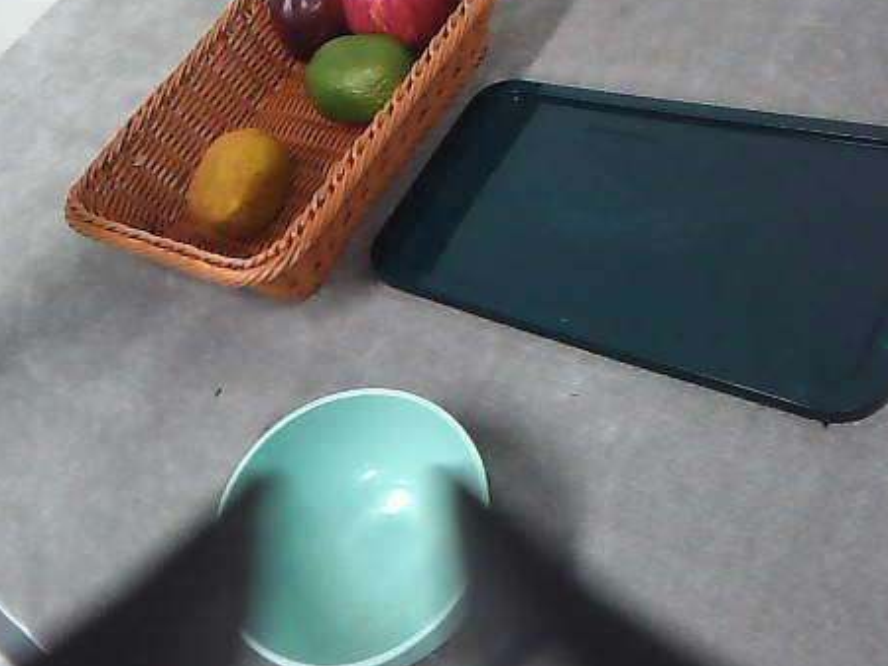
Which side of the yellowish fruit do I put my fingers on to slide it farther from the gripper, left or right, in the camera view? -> right
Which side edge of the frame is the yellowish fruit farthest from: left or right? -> right
